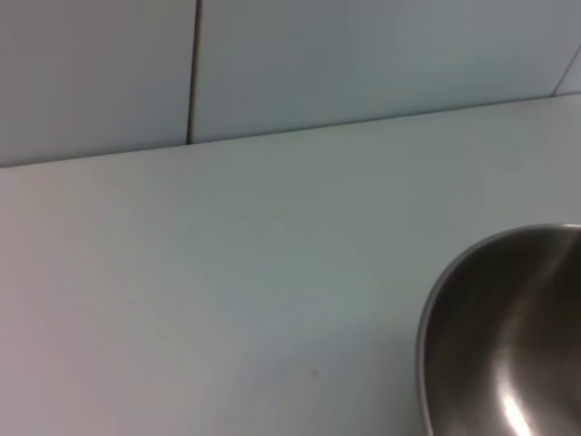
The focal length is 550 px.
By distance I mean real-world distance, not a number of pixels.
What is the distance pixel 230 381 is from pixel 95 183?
16.6 cm

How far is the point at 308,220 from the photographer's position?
14.66 inches

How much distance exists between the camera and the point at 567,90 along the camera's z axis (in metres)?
0.574

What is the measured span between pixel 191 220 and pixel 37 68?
0.409ft

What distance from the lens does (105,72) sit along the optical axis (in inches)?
13.51

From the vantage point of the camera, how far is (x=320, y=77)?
1.368 ft

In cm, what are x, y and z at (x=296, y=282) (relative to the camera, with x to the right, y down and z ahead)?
(0.7, 3.7, 33.1)

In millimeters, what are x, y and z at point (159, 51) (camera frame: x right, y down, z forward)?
(-78, -106, 349)

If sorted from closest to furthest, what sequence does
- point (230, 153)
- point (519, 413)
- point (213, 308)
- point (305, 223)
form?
point (519, 413) < point (213, 308) < point (305, 223) < point (230, 153)

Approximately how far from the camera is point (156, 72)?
35.8cm

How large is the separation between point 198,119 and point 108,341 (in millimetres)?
179

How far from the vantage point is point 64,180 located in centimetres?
35.9

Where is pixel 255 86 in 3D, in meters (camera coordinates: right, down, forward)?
(-0.021, -0.096, 0.398)

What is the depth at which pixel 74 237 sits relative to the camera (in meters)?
0.326

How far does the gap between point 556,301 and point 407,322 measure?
0.082m

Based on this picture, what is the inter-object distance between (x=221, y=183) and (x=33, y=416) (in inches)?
7.42

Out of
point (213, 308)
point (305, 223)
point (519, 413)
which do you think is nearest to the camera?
point (519, 413)

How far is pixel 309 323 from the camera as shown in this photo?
310 millimetres

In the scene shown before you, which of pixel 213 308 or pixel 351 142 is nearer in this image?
pixel 213 308

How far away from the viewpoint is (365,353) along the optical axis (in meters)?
0.302

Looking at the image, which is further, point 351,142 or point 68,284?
point 351,142

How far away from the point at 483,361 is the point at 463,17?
0.937 ft

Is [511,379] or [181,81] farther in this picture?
[181,81]
